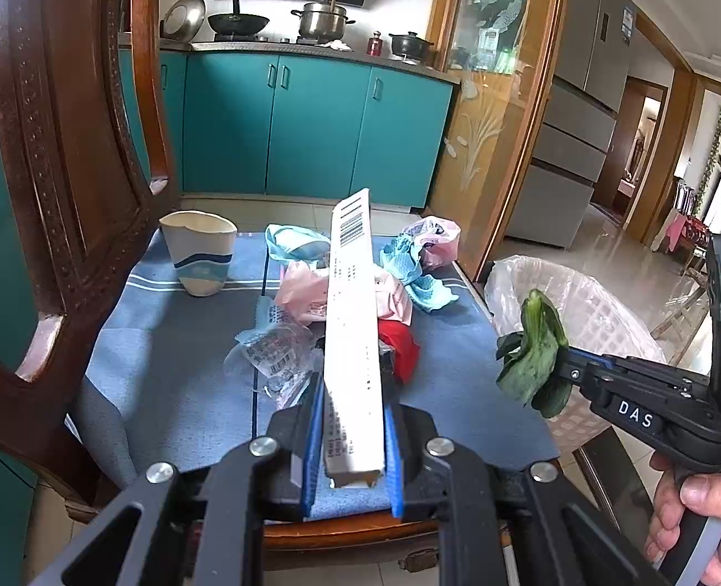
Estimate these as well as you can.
**Who is nearer to the camera, the spot at pixel (88, 306) or the spot at pixel (234, 464)? Reply in plain English.**
Between the spot at pixel (88, 306) and the spot at pixel (234, 464), the lens is nearest to the spot at pixel (234, 464).

**depth from camera for the spot at pixel (442, 395)
(in meters) Reply in plain English.**
The depth of the spot at pixel (442, 395) is 0.30m.

**How far would I have to move to get from the spot at pixel (395, 145) to the spot at pixel (223, 85) in a straight line (meters)? Reply in plain English.**
The straight-line distance between the spot at pixel (395, 145) and the spot at pixel (223, 85) is 0.90m.

**Does the spot at pixel (395, 145) appear closer to the camera than the spot at pixel (223, 85) in this picture? Return a boolean.**
False

**Report the depth value at the spot at pixel (618, 255). (in meters) Reply in plain English.**
The spot at pixel (618, 255) appears at a camera distance of 2.37m.

